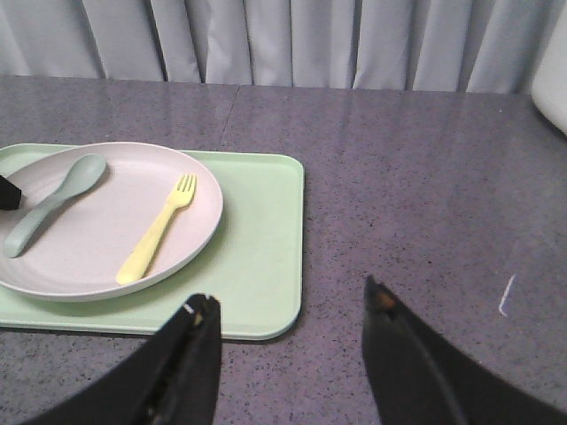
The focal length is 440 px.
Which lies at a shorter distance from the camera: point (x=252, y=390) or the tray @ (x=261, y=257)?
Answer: Point (x=252, y=390)
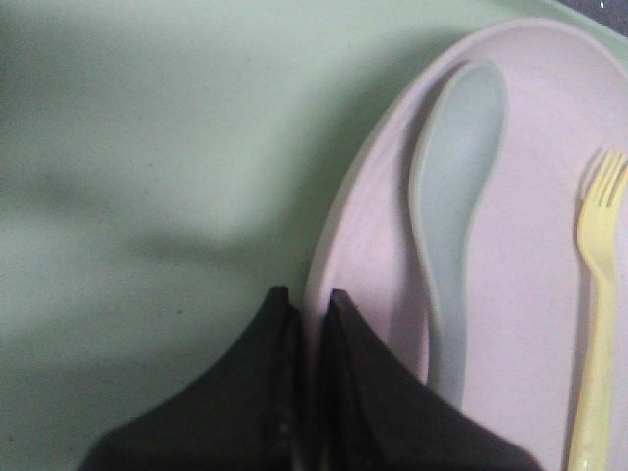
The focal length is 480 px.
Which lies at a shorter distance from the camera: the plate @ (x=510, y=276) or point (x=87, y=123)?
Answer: Point (x=87, y=123)
